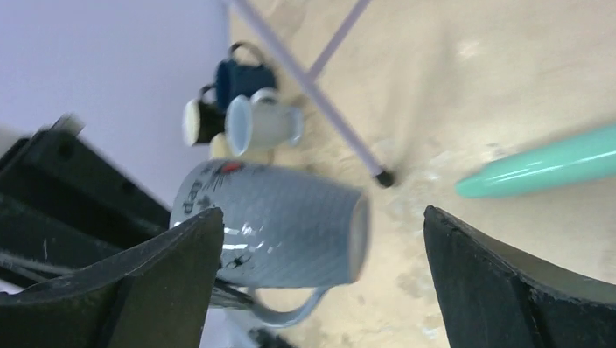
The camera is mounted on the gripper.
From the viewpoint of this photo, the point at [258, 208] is seven inches away.
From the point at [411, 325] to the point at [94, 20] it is thirty-one inches.
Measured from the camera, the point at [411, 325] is seventeen inches away.
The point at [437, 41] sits fifteen inches from the camera.
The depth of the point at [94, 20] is thirty inches.
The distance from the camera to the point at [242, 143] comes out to twenty-three inches.
